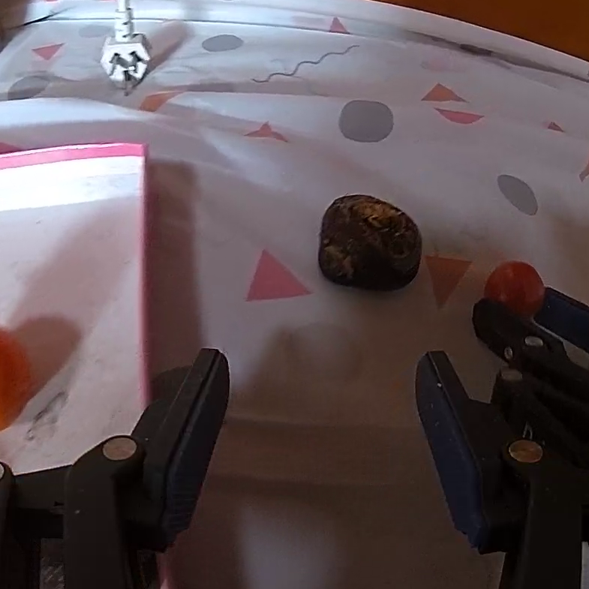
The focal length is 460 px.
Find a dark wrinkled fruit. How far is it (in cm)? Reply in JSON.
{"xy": [368, 238], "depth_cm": 18.7}
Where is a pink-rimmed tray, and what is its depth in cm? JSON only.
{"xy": [25, 241], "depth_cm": 17.7}
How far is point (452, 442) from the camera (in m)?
0.08
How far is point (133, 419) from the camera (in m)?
0.14
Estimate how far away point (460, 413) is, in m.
0.09
